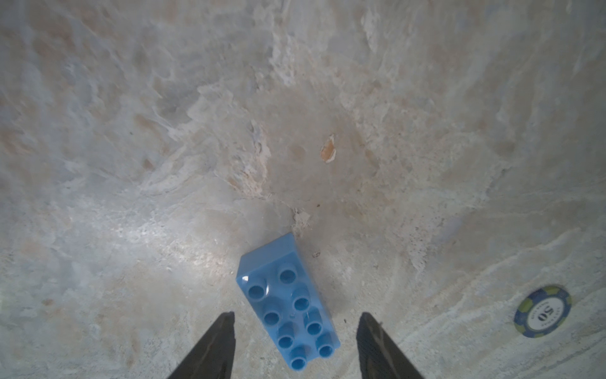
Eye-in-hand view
Question: Robot, how far are your fingertips from the blue slab at (272, 279)? Measure in cm. Answer in JSON.
Answer: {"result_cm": 2.0}

Question: hmm, the poker chip at (543, 309)... left of my hand or right? Answer in JSON.
Answer: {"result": "right"}

Question: Still short of the poker chip at (543, 309) after the jaws advance 7.8 centimeters straight ahead? Answer in JSON.
Answer: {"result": false}

